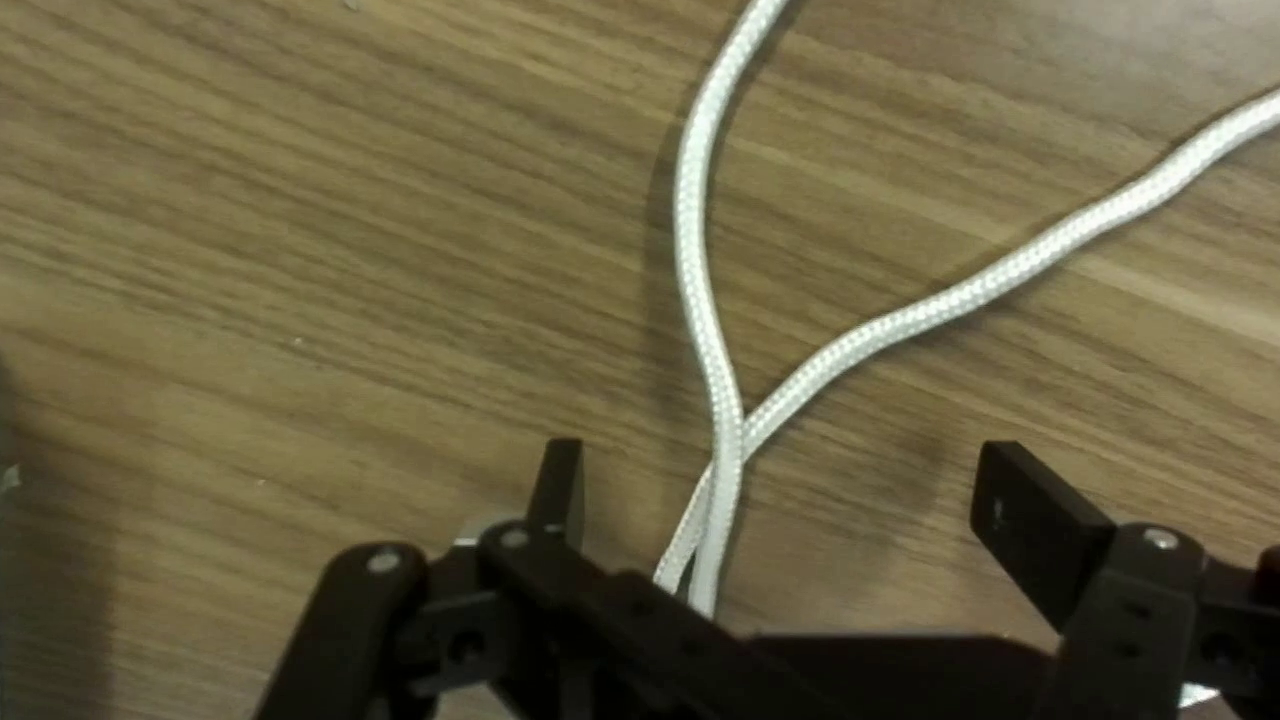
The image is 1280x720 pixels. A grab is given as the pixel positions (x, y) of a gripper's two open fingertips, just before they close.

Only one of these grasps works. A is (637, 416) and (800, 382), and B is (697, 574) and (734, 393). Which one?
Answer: A

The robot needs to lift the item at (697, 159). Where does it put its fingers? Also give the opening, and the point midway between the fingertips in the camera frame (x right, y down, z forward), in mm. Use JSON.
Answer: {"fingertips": [[631, 353], [789, 354]], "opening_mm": 34, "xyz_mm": [15, -2, 159]}

